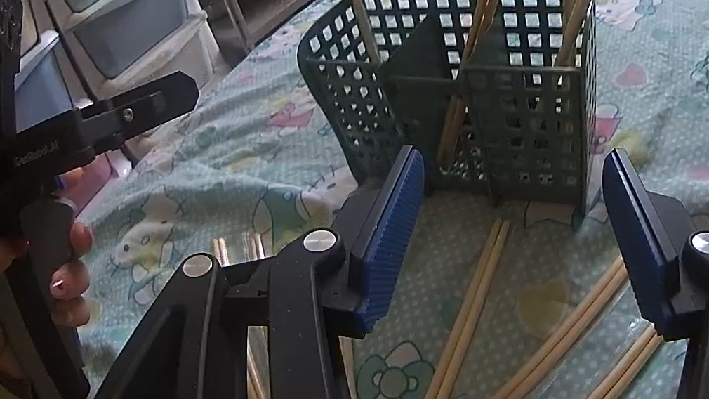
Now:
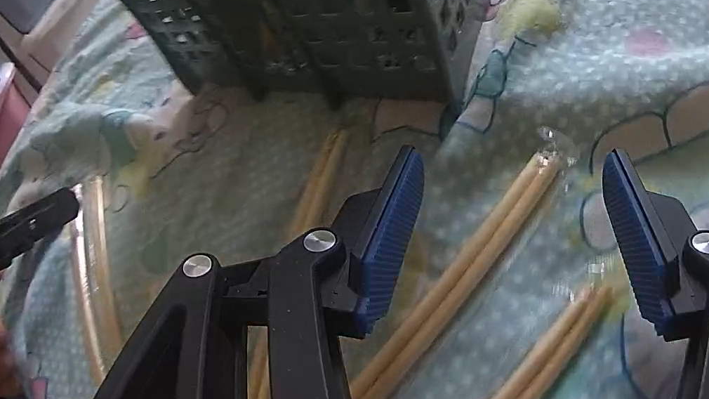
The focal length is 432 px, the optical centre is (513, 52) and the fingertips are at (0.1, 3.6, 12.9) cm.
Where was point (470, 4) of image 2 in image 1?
[590, 143]
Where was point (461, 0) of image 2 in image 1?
[589, 142]
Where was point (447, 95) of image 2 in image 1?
[579, 201]
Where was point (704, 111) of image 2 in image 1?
out of view
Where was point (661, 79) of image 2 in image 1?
out of view
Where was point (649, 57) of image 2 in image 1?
[702, 181]
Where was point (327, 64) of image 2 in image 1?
[499, 176]
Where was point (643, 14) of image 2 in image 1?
[699, 153]
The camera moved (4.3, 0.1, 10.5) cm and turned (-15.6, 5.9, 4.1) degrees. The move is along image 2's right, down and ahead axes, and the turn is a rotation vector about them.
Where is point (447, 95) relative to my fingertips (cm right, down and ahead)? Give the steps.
Match in image 1: (579, 201)
Lens distortion: too large to triangulate
Estimated depth ~ 16.3 cm
Right of the camera = (x - centre x) * depth / focal length = (447 - 513) * 16.3 / 432 = -2.5 cm
Down from the camera = (y - centre y) * depth / focal length = (95 - 52) * 16.3 / 432 = 1.6 cm
From the fingertips = (right, down, depth) - fingertips = (-2.5, 1.6, 16.3) - (0.1, 3.6, 12.9) = (-2.6, -2.0, 3.4) cm
Between the fingers? no
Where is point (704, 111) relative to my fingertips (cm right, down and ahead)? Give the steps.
Match in image 1: out of view, so can't triangulate
Estimated depth ~ 14.4 cm
Right of the camera ~ 6.9 cm
Down from the camera ~ 2.1 cm
From the fingertips = (right, down, depth) - fingertips = (6.9, 2.1, 14.4) - (0.1, 3.6, 12.9) = (6.8, -1.5, 1.5) cm
Between the fingers? no
